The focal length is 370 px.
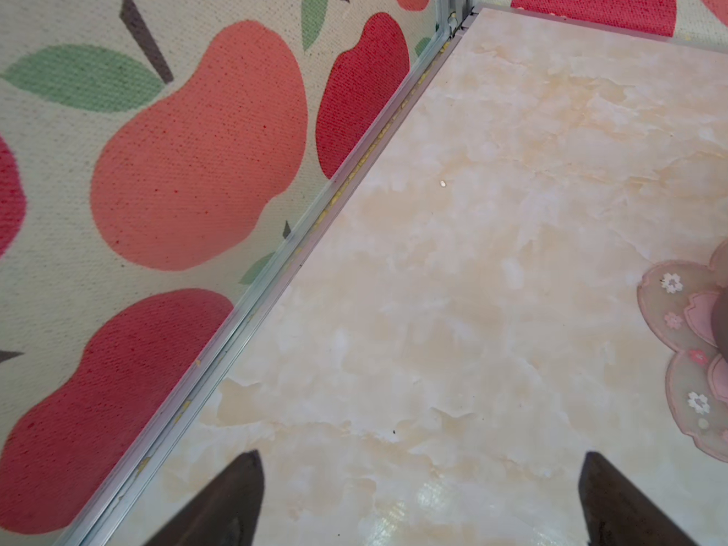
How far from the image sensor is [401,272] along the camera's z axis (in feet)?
0.938

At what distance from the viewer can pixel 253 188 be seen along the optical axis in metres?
0.329

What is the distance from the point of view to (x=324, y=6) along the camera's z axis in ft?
1.035

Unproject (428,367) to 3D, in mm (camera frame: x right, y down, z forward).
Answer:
(45, 60, 249)

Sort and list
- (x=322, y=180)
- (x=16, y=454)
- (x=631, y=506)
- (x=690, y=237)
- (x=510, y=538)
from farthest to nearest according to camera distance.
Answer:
(x=322, y=180) → (x=16, y=454) → (x=690, y=237) → (x=510, y=538) → (x=631, y=506)

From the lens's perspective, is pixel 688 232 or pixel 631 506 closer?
pixel 631 506

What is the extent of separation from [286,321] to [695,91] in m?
0.404

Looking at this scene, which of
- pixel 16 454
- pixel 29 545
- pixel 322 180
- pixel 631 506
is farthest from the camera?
pixel 322 180

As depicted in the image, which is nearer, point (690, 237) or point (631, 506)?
point (631, 506)

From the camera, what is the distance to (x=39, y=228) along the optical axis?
0.224 metres

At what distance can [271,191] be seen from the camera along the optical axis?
1.139 ft

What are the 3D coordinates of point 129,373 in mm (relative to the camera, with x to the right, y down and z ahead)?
(-168, 68, 305)

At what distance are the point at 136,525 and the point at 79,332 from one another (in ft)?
0.382

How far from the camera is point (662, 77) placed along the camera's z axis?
305 mm

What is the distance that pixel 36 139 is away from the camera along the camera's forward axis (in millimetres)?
208

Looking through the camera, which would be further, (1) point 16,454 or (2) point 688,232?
(1) point 16,454

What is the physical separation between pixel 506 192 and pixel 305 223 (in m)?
0.206

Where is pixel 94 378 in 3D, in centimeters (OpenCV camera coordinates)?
(-17.8, 6.6, 28.4)

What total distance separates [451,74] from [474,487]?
0.356 m

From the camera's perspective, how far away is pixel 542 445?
8.28 inches

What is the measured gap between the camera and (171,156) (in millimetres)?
263

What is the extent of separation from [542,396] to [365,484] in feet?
0.394

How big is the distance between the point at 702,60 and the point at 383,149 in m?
0.318
